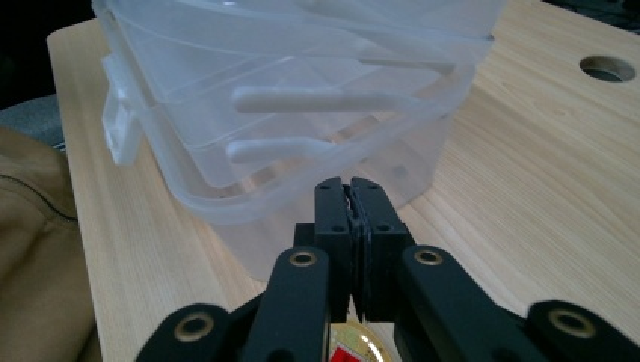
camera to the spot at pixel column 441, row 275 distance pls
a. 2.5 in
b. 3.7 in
a
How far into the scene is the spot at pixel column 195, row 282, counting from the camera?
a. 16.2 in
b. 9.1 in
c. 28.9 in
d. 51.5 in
b
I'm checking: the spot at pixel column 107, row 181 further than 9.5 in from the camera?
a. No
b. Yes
b
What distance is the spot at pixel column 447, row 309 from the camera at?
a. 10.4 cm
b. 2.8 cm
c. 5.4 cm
c
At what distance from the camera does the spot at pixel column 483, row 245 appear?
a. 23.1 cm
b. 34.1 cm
a
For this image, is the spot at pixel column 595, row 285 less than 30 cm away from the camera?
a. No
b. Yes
b
